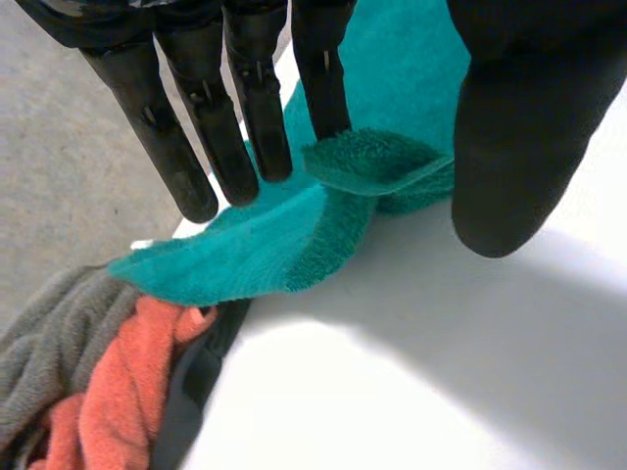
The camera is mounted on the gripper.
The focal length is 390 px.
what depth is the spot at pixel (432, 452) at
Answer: 165 mm
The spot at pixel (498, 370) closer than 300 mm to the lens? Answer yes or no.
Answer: Yes
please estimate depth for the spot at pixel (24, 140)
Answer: 563 mm
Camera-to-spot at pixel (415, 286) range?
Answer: 213 mm
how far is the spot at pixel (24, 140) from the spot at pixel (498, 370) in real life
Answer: 677 mm
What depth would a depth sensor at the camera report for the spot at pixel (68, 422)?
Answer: 299 mm
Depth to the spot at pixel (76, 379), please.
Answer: 324 mm
